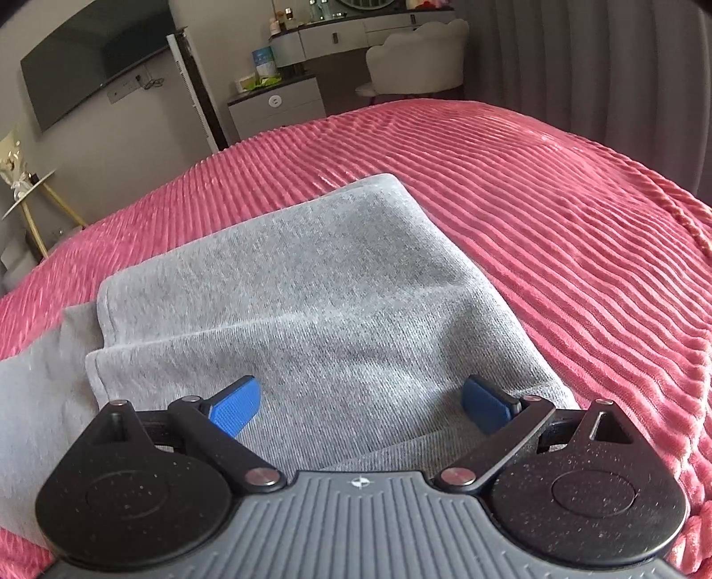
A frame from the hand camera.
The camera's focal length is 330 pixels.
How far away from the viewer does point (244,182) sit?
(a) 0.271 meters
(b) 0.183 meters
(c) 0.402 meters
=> (c)
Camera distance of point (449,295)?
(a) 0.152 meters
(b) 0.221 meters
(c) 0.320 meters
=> (a)
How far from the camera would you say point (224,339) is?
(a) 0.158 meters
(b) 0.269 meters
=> (a)
